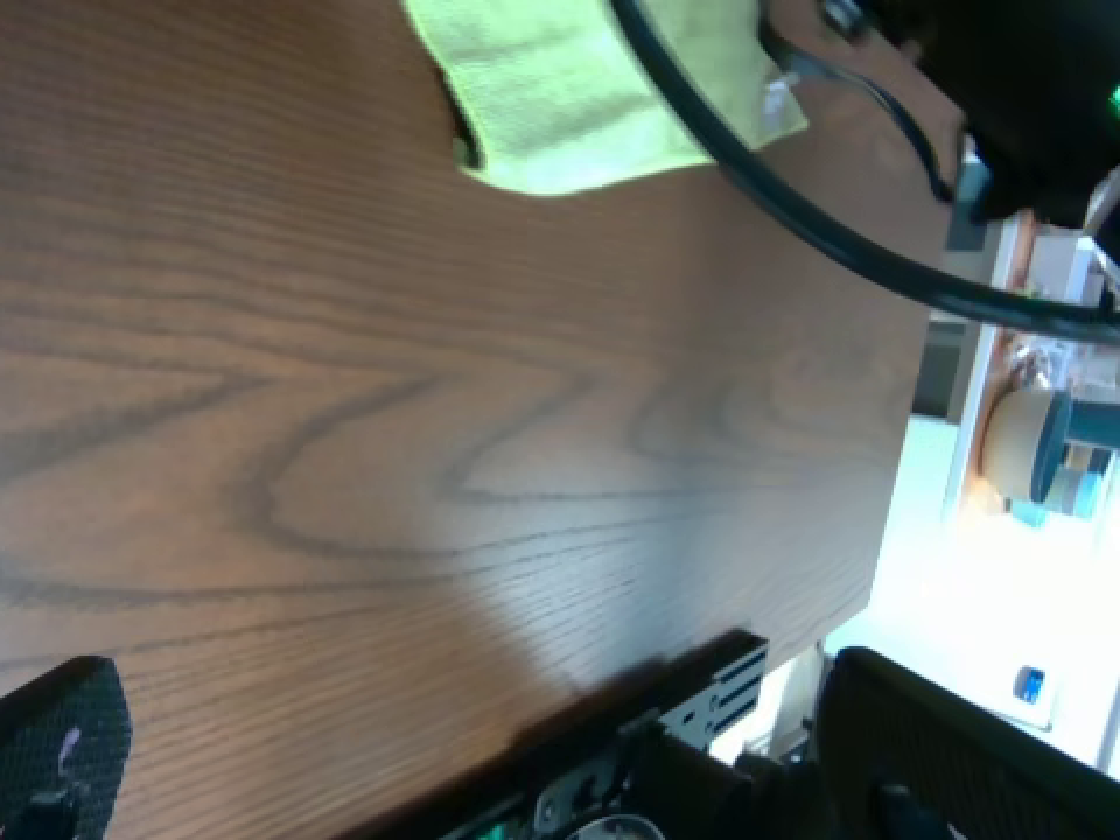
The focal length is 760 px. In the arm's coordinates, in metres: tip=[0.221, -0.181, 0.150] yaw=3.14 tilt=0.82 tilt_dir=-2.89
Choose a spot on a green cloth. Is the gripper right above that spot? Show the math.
Green cloth: pixel (575, 127)
Going straight down, the gripper lands at: (23, 432)
Error right in the picture ~ 0.228 m
Error up in the picture ~ 0.094 m
Picture right, in the arm's axes = (cos(yaw), sin(yaw)) = (cos(3.14), sin(3.14)) = (-1.000, 0.002)
Picture up, in the arm's axes = (-sin(yaw), cos(yaw)) = (-0.002, -1.000)
Move = error right * picture right + error up * picture up = 0.228 * (-1.000, 0.002) + 0.094 * (-0.002, -1.000) = (-0.228, -0.094) m
Goal = tip + move = (0.221, -0.181) + (-0.228, -0.094) = (-0.007, -0.275) m
Distance to move = sqrt((-0.228)**2 + (-0.094)**2) = 0.247 m
Lined up (within 0.02 m)? 0.247 >= 0.02, so no
